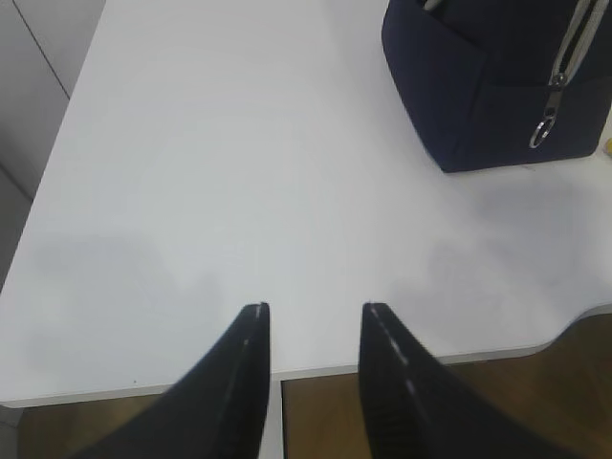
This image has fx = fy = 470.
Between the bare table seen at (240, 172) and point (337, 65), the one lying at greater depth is point (337, 65).
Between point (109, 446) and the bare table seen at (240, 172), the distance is 39.4 cm.
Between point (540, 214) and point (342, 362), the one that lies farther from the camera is point (540, 214).
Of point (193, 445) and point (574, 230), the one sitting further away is point (574, 230).
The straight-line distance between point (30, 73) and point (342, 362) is 68.5 cm.
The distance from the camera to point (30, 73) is 73.4 cm.
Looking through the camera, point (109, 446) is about 6.3 cm away.
